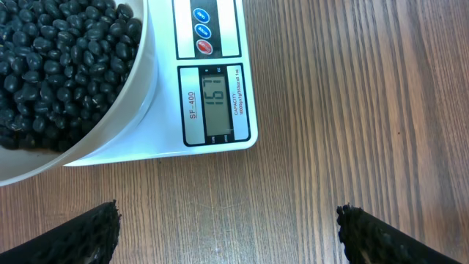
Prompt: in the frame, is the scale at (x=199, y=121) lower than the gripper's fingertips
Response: No.

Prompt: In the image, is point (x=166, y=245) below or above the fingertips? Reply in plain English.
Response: In the image, point (x=166, y=245) is below the fingertips.

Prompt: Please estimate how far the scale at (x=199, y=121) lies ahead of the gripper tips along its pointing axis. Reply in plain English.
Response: The gripper's remaining advance to be level with the scale at (x=199, y=121) is 11.1 centimetres.

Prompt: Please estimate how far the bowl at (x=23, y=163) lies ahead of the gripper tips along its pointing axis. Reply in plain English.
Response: The gripper's remaining advance to be level with the bowl at (x=23, y=163) is 5.5 centimetres.

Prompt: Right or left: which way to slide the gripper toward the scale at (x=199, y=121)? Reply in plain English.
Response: The lateral correction needed for the scale at (x=199, y=121) is to the left.

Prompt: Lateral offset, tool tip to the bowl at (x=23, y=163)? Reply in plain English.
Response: The lateral shift required before the jaws line up with the bowl at (x=23, y=163) is 13.4 centimetres left.

